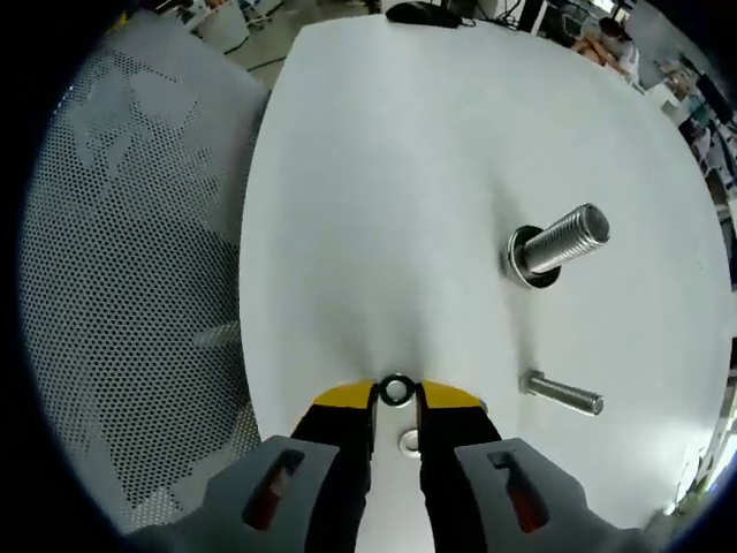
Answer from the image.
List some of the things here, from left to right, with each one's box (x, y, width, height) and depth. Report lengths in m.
1. metal washer: [398, 429, 22, 30]; 0.120 m
2. silver metal bolt: [507, 204, 102, 84]; 0.109 m
3. metal washer: [507, 226, 54, 63]; 0.122 m
4. silver metal bolt: [521, 370, 82, 46]; 0.122 m

